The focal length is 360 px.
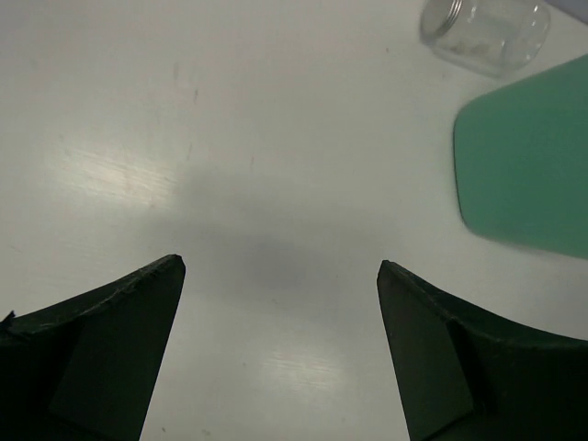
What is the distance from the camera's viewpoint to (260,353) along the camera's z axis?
1.309 ft

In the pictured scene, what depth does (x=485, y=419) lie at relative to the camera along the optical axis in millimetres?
67

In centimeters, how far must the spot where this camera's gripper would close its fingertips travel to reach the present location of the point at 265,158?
25.0

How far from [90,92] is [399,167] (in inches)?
13.16

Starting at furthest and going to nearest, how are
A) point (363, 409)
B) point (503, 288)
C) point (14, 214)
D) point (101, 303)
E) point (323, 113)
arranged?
point (503, 288)
point (363, 409)
point (323, 113)
point (14, 214)
point (101, 303)

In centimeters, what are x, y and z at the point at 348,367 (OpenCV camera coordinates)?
(6.6, 17.2, 43.3)

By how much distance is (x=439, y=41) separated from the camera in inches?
15.83

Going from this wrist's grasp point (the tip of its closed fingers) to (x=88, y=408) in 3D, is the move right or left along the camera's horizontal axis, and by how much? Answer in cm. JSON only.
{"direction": "left", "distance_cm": 4.3}

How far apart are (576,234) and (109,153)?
0.428 m

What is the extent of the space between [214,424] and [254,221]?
225 millimetres

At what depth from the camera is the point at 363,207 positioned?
42.1cm

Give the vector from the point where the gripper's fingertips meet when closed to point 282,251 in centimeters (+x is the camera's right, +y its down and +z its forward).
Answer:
(-0.7, 1.3, 24.7)

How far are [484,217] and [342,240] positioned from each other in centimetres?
16.5

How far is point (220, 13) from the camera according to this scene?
35.9cm

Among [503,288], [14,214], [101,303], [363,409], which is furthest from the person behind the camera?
[503,288]

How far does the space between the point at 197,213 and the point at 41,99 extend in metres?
0.169

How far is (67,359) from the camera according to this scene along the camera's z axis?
77mm

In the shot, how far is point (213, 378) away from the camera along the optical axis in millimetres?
386

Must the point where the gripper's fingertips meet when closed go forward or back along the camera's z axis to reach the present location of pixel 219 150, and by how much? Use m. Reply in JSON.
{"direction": "forward", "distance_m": 0.219}

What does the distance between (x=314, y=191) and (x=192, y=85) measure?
16.6 cm

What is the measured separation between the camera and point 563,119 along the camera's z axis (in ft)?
0.965

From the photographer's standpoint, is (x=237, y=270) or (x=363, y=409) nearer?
(x=237, y=270)

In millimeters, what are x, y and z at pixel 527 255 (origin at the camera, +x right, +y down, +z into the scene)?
(329, 45, 502)

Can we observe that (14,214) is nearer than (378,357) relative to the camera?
Yes

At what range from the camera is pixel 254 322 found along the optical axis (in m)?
0.394

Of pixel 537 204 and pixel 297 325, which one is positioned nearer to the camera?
pixel 537 204

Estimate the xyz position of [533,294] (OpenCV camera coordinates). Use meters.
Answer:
(0.342, 0.101, 0.511)
